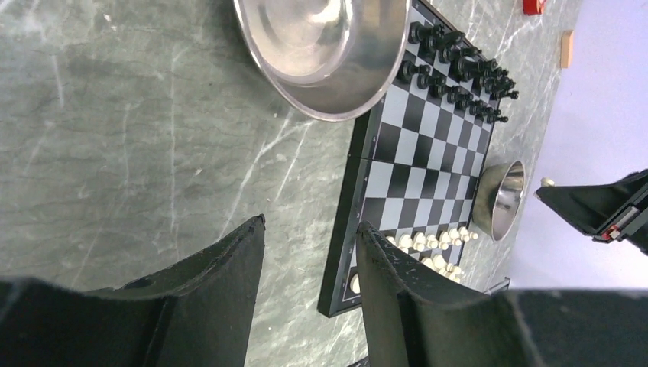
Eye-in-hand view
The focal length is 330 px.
* **depth to the surface at [102, 21]:** 14.2 cm
* **the board at [416, 160] camera range:** 32.7 cm
* **measured distance the surface at [430, 261] to the board at [416, 160]:** 13.4 cm
* **the surface at [607, 125] minus the surface at [430, 261] depth:** 31.0 cm
* **true distance the surface at [476, 162] to the surface at [396, 112]:** 21.5 cm
